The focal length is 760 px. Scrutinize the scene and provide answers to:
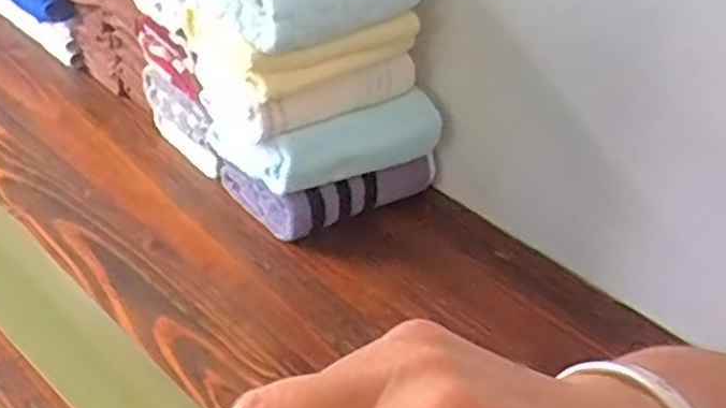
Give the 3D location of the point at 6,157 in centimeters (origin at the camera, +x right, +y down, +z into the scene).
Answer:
(-37.6, -5.0, 78.3)

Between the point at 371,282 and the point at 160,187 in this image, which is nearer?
the point at 371,282

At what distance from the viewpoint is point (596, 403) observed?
0.21 metres

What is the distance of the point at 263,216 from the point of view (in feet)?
2.33

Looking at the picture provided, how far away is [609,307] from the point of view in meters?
0.66

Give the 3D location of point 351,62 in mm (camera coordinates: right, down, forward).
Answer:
(-10, -120, 656)

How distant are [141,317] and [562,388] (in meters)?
0.46

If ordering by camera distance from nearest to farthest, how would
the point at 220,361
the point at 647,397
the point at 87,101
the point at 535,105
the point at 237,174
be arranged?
1. the point at 647,397
2. the point at 220,361
3. the point at 535,105
4. the point at 237,174
5. the point at 87,101

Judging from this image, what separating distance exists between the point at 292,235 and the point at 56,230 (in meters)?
0.22

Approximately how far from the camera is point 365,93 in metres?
0.70

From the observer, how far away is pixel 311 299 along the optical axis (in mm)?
640

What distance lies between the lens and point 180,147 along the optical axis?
2.638 ft

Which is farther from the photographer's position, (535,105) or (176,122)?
(176,122)

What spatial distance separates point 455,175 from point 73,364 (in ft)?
1.91

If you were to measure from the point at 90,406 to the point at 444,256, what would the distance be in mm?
508

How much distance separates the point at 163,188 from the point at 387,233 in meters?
0.23

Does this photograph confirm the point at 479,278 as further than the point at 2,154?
No

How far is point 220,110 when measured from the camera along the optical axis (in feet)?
2.26

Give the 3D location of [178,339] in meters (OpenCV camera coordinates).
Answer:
(-0.145, 0.107, 0.585)

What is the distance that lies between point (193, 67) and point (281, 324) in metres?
0.26

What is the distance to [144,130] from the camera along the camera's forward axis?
2.753 ft

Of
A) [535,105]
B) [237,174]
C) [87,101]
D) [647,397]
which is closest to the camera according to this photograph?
[647,397]

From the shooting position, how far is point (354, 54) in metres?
0.65
